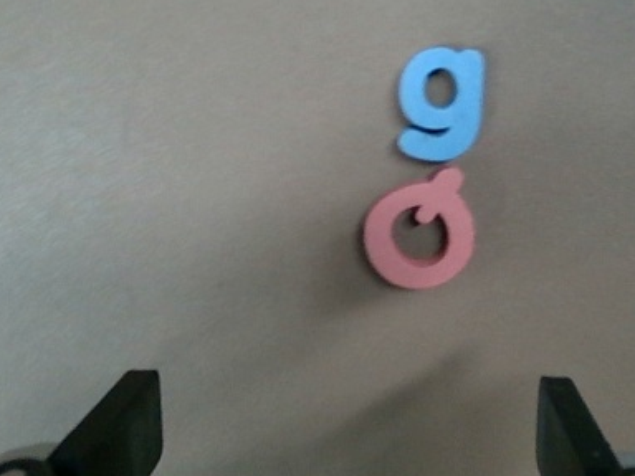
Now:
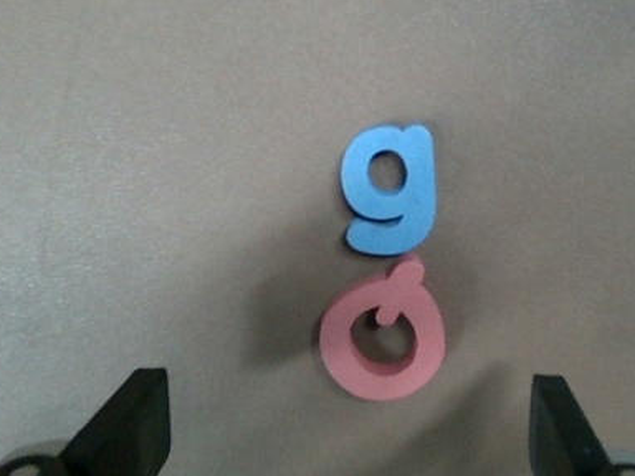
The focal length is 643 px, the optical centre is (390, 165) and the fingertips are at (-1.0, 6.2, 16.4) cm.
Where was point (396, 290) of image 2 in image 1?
[436, 192]
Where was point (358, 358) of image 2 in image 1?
[397, 249]
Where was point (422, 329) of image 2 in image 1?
[455, 230]
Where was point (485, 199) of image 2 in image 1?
[522, 122]
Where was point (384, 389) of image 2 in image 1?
[417, 278]
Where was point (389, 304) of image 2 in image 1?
[429, 205]
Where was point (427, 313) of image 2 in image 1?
[461, 216]
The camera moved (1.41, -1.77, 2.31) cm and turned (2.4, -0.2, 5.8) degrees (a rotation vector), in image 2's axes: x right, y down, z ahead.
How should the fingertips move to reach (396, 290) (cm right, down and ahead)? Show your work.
In image 1: (436, 192)
Lens distortion: small
Without the rotation = (436, 192) rotated by (-2.4, 0.2, -5.8) degrees = (442, 214)
Parallax in y = 214 - 290 = -76 px
Pixels from centre = 214 - 165 = 49 px
Depth = (focal length * move down - pixels from centre * move ahead) / parallax = (643 * (-1.77) - 49 * 2.31) / (-76) = (-1138.11 - 113.19) / (-76) = -1251.3 / (-76) = 16.5 cm
Right of the camera = (x - centre x) * depth / focal length = (396 - 390) * 16.5 / 643 = 0.2 cm
Down from the camera = (y - centre y) * depth / focal length = (290 - 165) * 16.5 / 643 = 3.2 cm
Offset = (right, down, depth) - fingertips = (0.2, 3.2, 16.5) - (-1.0, 6.2, 16.4) = (1.2, -3.0, 0.1) cm
Between the fingers? no
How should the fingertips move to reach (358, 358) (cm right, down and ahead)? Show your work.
In image 1: (397, 249)
Lens distortion: small
Without the rotation = (397, 249) rotated by (-2.4, 0.2, -5.8) degrees = (409, 275)
Parallax in y = 275 - 358 = -83 px
Pixels from centre = 275 - 165 = 110 px
Depth = (focal length * move down - pixels from centre * move ahead) / parallax = (643 * (-1.77) - 110 * 2.31) / (-83) = (-1138.11 - 254.1) / (-83) = -1392.21 / (-83) = 16.8 cm
Right of the camera = (x - centre x) * depth / focal length = (358 - 390) * 16.8 / 643 = -0.8 cm
Down from the camera = (y - centre y) * depth / focal length = (358 - 165) * 16.8 / 643 = 5.0 cm
Offset = (right, down, depth) - fingertips = (-0.8, 5.0, 16.8) - (-1.0, 6.2, 16.4) = (0.2, -1.2, 0.4) cm
Between the fingers? maybe
